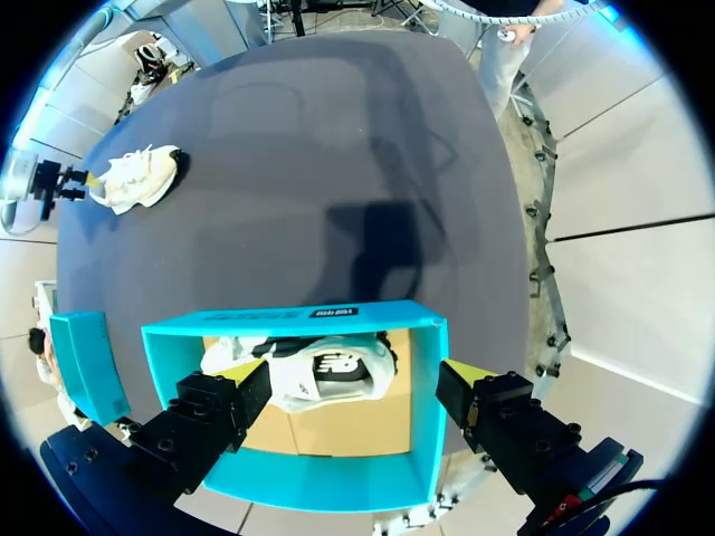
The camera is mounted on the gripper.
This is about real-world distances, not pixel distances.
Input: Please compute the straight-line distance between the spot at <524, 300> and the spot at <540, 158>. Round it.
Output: 147 cm
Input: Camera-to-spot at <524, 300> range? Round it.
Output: 35 cm
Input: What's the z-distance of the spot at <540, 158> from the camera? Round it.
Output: 109 cm
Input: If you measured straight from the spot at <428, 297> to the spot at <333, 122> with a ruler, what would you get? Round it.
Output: 34 cm
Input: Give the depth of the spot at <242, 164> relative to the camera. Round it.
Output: 35 cm
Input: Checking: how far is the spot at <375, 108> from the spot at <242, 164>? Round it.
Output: 26 cm
